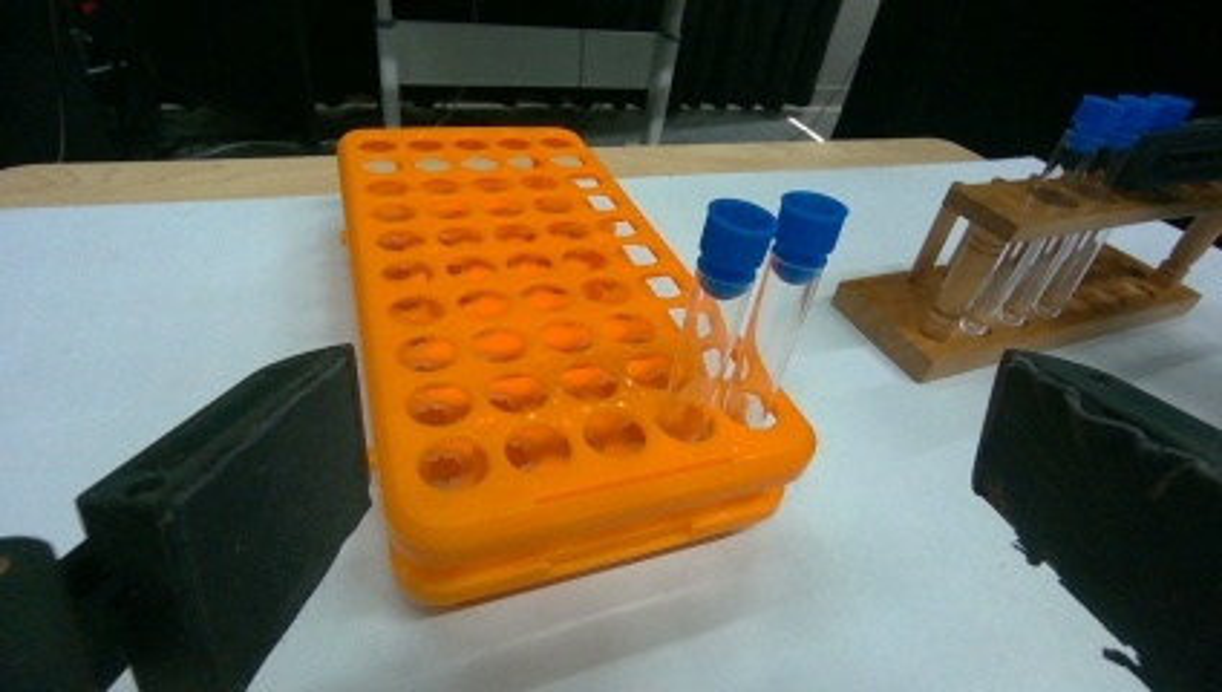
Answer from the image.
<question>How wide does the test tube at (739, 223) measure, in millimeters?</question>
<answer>14 mm</answer>
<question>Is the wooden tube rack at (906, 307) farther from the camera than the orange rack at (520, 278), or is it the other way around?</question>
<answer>The wooden tube rack</answer>
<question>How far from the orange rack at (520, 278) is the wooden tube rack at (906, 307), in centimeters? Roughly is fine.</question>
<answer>20 cm</answer>
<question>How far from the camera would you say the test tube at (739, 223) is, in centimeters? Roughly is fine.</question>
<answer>14 cm</answer>
